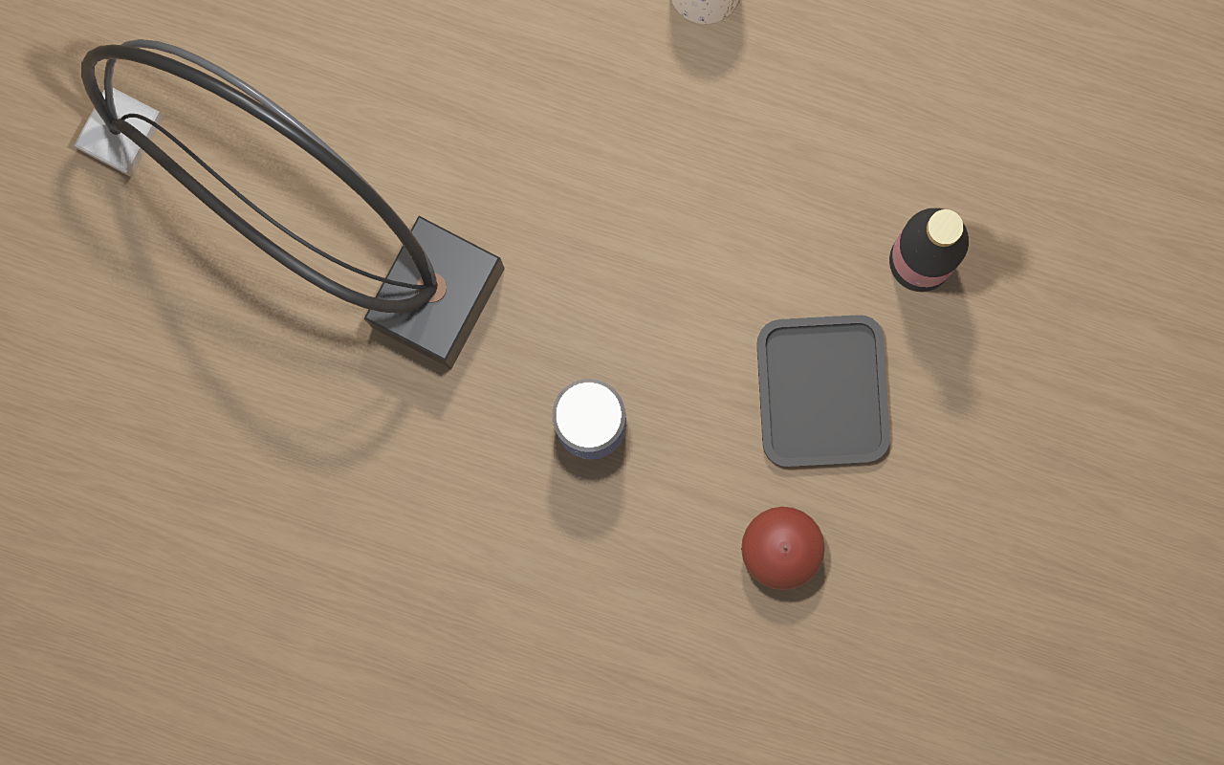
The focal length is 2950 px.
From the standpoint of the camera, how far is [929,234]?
254.0 cm

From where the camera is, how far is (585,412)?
8.654 feet

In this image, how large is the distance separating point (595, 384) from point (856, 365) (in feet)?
0.890

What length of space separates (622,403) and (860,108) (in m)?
0.383

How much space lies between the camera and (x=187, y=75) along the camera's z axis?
2.488 metres

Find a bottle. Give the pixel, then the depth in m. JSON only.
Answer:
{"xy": [928, 249], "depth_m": 2.589}

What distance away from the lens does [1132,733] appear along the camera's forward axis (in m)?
2.729

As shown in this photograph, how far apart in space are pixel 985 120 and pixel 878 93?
0.104 m

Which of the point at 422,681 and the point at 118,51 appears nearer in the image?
the point at 118,51

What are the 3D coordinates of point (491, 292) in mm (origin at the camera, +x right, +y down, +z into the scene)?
(-113, -85, 2757)

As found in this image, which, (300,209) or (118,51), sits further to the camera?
(300,209)

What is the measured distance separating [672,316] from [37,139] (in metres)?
0.624

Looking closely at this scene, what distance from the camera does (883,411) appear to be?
274.1cm

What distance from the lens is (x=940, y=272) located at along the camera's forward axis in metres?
2.625

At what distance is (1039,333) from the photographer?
9.058 ft

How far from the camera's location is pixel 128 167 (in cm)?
275.8

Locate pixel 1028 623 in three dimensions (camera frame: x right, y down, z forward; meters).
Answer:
(0.387, 0.224, 2.738)
